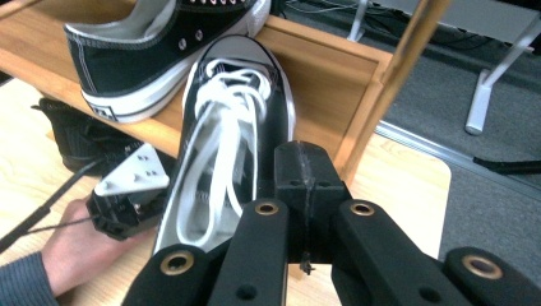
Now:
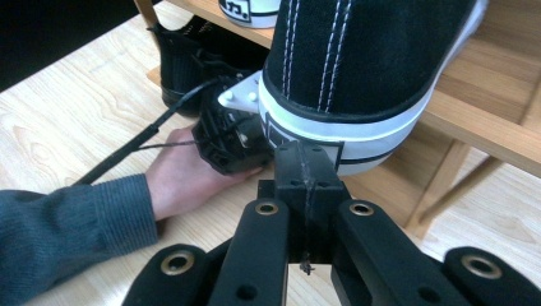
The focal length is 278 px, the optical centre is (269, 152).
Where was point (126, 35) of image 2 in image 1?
[17, 92]
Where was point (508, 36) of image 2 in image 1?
[322, 114]
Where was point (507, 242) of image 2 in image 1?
hidden
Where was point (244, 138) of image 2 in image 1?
[137, 205]
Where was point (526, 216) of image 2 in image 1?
hidden
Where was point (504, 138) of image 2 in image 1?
hidden
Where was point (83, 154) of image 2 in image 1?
out of view
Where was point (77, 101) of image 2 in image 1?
out of view
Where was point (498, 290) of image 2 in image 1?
on the gripper
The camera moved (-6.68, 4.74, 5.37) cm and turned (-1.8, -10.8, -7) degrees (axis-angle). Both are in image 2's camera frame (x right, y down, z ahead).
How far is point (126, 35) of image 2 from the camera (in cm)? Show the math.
In image 1: (17, 92)
Lens distortion: small
With the camera's turn undone = (17, 92) rotated by (1.8, 10.8, 7) degrees = (106, 68)
Parallax in y = 68 − 35 = 33 px
Pixels from centre = 68 − 152 = -84 px
Depth = (focal length × move down − pixels from centre × move ahead) / parallax = (278 × 4.74 − (-84) × 5.37) / 33 = (1317.72 − (-451.08)) / 33 = 1768.8 / 33 = 53.6 cm
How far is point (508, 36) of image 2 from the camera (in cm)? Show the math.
In image 1: (322, 114)
Lens distortion: small
With the camera's turn undone = (322, 114) rotated by (1.8, 10.8, 7) degrees = (384, 113)
Parallax in x = 384 − 508 = -124 px
Pixels from centre = 384 − 269 = 115 px
Depth = (focal length × move right − pixels from centre × move ahead) / parallax = (278 × (-6.68) − 115 × 5.37) / (-124) = (-1857.04 − 617.55) / (-124) = -2474.59 / (-124) = 20.0 cm
